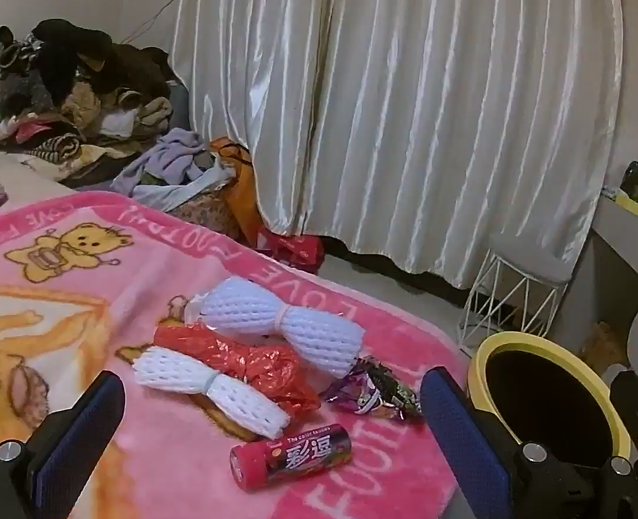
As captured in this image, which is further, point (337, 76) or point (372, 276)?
point (372, 276)

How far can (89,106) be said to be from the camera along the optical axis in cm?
129.8

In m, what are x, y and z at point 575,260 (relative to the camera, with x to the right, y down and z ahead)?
(1.083, -0.012, 1.245)

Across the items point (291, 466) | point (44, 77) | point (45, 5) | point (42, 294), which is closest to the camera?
point (291, 466)

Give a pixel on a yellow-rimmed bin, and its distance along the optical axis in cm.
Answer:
(556, 404), 44.1 cm

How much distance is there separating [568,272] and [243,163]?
4.657 feet

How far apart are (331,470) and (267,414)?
0.256 ft

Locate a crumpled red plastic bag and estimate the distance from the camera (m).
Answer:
(250, 365), 0.289 m

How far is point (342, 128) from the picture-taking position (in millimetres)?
1510

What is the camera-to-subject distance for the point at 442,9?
1.145 meters

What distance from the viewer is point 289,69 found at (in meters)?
1.408

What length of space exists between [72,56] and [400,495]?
6.068 ft

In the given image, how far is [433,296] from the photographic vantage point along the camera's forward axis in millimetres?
1662

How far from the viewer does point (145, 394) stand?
27.8 centimetres

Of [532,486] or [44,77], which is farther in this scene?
[44,77]

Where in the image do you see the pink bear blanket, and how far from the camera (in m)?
(151,493), 0.203 m

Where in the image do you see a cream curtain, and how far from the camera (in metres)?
(385, 79), 1.362 metres

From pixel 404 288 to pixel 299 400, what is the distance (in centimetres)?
145.9

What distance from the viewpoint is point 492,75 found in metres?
1.190

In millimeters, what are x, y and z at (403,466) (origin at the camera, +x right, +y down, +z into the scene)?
(82, 184, 284)

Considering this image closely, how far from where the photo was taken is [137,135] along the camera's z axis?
1571mm

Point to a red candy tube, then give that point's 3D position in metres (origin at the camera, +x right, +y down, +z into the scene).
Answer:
[291, 456], at (-0.016, 0.144, 0.238)
